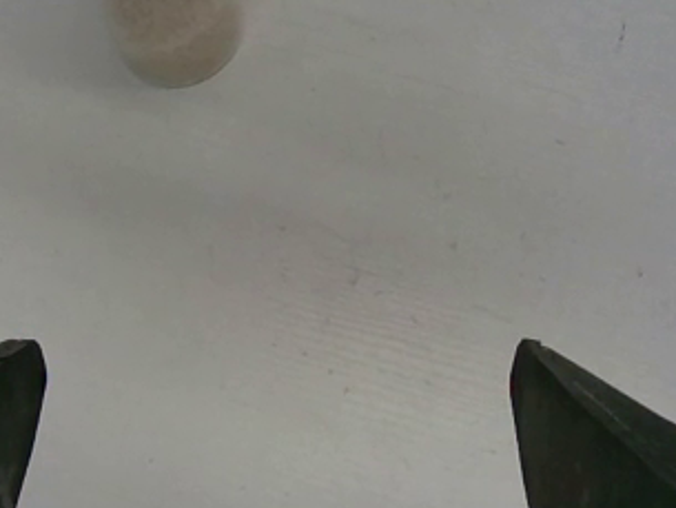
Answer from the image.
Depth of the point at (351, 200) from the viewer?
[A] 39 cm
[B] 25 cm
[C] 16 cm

A

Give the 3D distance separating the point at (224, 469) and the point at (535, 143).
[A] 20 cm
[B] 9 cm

A

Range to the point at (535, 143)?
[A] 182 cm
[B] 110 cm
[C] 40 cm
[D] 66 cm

C

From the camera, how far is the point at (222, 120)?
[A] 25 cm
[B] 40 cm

B

